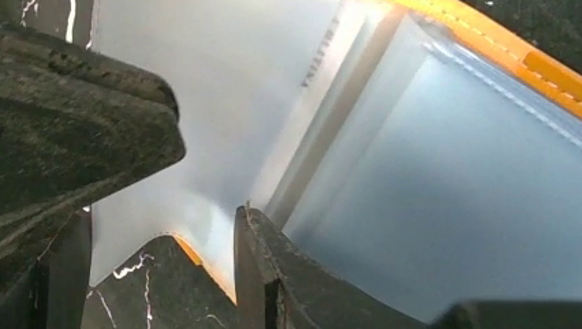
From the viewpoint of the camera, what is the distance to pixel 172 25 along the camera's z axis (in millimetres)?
149

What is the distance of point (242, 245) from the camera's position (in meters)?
0.126

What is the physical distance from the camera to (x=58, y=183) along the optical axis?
0.106m

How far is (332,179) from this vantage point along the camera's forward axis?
0.448 ft

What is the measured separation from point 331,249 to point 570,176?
53 millimetres

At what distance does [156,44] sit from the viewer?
15.3cm

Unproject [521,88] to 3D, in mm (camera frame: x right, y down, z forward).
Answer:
(39, -13, 110)

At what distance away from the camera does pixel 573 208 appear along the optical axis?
0.106 metres

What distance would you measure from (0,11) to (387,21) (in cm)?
20.2

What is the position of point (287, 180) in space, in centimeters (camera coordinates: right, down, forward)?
(-0.1, 0.4, 14.6)

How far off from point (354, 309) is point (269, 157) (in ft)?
0.231

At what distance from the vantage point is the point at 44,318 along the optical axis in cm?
9.4

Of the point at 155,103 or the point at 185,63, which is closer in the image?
the point at 155,103

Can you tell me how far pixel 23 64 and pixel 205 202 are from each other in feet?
0.272

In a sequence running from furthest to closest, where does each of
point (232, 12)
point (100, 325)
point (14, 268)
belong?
point (100, 325) → point (232, 12) → point (14, 268)

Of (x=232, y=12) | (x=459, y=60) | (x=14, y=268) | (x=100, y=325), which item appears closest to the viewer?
(x=14, y=268)

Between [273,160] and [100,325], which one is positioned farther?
[100,325]

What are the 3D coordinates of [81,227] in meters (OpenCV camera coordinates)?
(-0.048, 0.014, 0.129)

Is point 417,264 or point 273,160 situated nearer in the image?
point 417,264

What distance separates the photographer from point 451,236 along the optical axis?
120 mm

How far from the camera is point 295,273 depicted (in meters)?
0.097

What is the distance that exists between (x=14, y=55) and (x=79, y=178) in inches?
1.02

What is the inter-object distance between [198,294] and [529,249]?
0.364 ft
